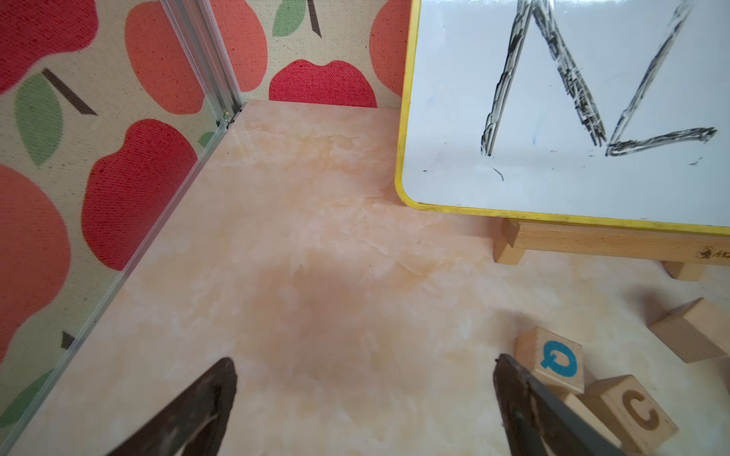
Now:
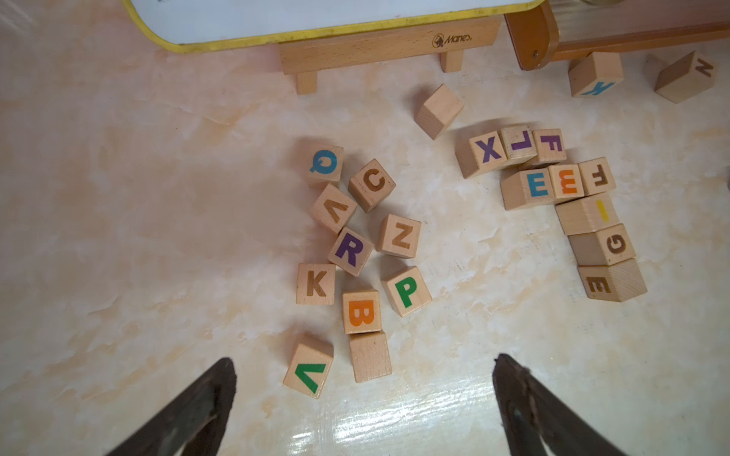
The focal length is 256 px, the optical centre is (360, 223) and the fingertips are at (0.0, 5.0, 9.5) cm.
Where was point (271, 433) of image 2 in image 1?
out of view
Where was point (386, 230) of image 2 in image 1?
out of view
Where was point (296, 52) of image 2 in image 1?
[537, 232]
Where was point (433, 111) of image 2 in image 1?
[702, 330]
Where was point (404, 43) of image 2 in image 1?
[661, 247]
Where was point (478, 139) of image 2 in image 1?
out of view
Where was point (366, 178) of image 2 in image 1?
[627, 403]
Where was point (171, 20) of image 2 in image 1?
[425, 185]
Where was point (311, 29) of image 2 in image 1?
[547, 214]
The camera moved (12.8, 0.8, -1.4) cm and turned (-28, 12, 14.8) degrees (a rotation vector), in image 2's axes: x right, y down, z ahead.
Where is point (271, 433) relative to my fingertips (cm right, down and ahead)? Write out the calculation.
Match in image 1: out of view, so can't triangulate
Depth ~ 20.9 cm
Right of the camera ~ -7.3 cm
Down from the camera ~ 16.1 cm
From the fingertips = (right, down, depth) - fingertips = (-7.3, 16.1, 20.9) - (0.0, 5.0, 9.5) = (-7.3, 11.1, 11.4) cm
Would closing now pinch that exact spot? no
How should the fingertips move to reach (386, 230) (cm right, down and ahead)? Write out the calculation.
Match in image 1: out of view, so can't triangulate
Depth ~ 21.4 cm
Right of the camera = (x - centre x) * depth / focal length = (386 - 360) * 21.4 / 256 = 2.2 cm
Down from the camera = (y - centre y) * depth / focal length = (230 - 223) * 21.4 / 256 = 0.6 cm
From the fingertips = (right, down, depth) - fingertips = (2.2, 0.6, 21.4) - (0.0, 5.0, 9.5) = (2.2, -4.4, 11.9) cm
Would closing now pinch that exact spot? no
